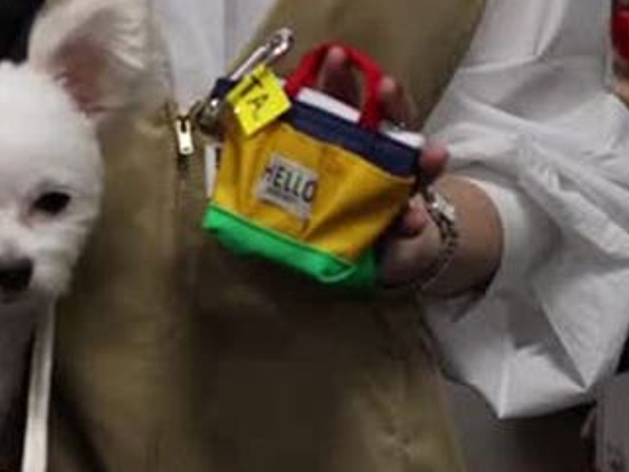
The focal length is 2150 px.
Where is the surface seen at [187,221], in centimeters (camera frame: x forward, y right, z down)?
(98, -6, -1)

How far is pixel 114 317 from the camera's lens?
973 millimetres

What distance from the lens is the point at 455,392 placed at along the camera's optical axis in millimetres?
1768

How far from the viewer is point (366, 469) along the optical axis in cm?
104

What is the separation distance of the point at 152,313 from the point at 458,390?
808 millimetres

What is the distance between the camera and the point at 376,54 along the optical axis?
3.23ft

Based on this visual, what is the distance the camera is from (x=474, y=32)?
3.38 feet

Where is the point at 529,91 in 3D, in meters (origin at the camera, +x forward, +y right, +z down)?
(1.06, 0.10, -0.07)

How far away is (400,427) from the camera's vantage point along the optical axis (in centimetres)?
105

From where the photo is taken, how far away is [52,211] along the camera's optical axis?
0.89 meters

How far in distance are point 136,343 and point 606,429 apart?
61cm

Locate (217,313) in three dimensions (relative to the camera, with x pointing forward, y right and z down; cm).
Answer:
(100, -5, 4)

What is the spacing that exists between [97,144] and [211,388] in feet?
0.51

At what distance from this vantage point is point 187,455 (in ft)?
3.31

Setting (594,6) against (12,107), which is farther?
(594,6)

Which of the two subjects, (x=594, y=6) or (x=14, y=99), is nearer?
(x=14, y=99)

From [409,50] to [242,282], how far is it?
0.13 metres

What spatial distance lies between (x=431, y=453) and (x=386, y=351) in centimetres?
6

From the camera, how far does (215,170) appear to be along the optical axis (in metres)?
0.96

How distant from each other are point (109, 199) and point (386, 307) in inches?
6.1

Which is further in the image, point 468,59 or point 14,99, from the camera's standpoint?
point 468,59
